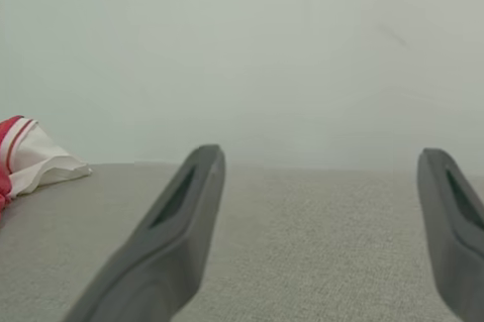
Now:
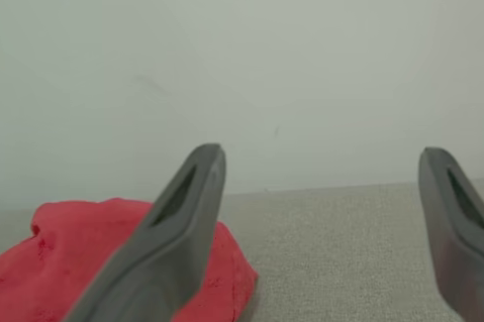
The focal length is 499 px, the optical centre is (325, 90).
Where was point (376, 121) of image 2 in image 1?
out of view
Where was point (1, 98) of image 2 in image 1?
[241, 50]
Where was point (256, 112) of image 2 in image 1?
out of view
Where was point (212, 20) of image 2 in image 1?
out of view
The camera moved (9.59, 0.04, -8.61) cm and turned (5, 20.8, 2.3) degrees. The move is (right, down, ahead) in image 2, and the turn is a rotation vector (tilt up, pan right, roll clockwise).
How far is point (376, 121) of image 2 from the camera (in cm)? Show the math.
Match in image 1: out of view, so can't triangulate
Depth ≈ 64.8 cm
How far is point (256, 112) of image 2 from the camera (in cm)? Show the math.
Match in image 1: out of view, so can't triangulate
Depth ≈ 65.5 cm
